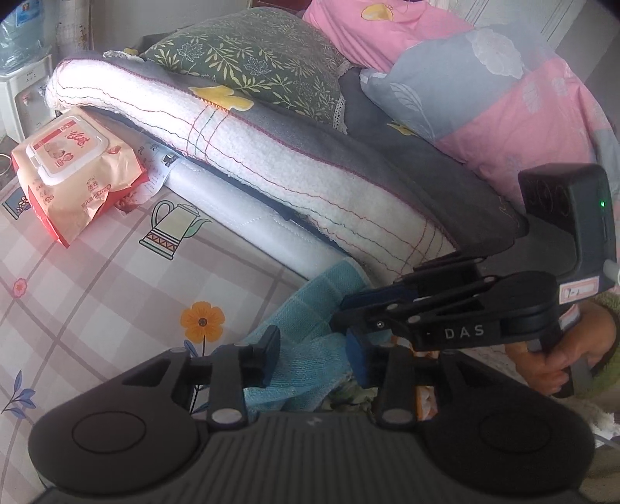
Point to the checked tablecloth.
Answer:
(97,302)

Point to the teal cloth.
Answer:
[310,333]

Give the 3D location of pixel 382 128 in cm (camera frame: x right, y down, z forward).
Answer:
(10.8, -22.0, 41.3)

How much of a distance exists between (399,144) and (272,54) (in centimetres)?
23.4

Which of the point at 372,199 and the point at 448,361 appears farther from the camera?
the point at 372,199

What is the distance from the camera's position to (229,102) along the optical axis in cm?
24.0

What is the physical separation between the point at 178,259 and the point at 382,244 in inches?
7.56

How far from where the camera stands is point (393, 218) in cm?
26.4

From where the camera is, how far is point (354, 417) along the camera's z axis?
60 millimetres

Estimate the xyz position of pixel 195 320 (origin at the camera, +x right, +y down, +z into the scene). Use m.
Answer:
(-0.101, 0.046, 0.226)

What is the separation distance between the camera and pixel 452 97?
35.2 centimetres

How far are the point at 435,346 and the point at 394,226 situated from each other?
147 millimetres

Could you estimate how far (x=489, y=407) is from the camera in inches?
2.21

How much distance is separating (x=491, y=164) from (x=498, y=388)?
0.467 m

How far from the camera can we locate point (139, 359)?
0.193 m

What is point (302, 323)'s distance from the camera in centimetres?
18.5

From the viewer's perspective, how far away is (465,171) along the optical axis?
0.432m

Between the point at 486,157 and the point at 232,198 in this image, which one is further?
the point at 486,157

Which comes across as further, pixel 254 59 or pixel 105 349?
pixel 254 59
